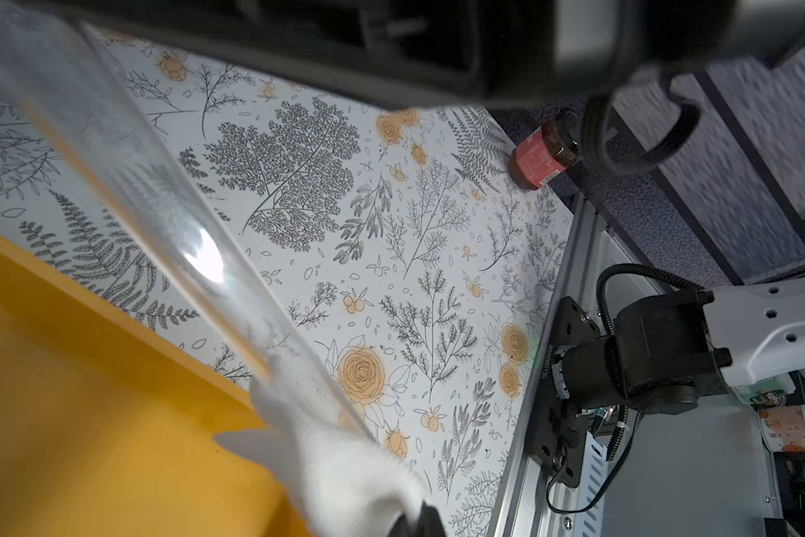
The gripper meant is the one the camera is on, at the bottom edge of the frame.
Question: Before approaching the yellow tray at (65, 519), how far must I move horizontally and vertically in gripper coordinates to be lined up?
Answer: Left: 15.7 cm, down: 7.0 cm

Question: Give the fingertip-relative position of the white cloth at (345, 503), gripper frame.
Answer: Left: 1.6 cm, up: 0.4 cm, forward: 0.2 cm

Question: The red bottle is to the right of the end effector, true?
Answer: Yes

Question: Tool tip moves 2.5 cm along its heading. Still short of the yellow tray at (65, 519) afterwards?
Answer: Yes

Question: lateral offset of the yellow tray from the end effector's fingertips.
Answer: Left: 15.7 cm

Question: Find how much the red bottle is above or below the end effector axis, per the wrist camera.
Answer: Up: 4.0 cm

